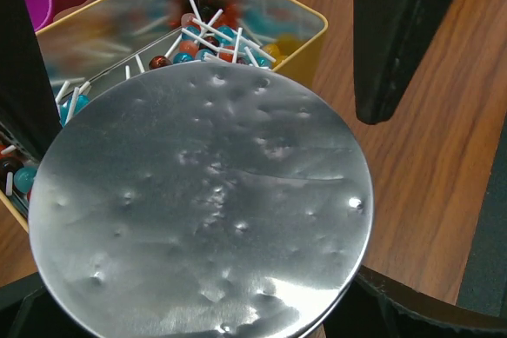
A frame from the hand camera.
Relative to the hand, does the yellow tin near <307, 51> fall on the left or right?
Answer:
right
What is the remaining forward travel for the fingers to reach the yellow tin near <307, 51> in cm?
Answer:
10.4 cm
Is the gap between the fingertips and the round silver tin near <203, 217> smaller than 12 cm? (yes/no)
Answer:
yes
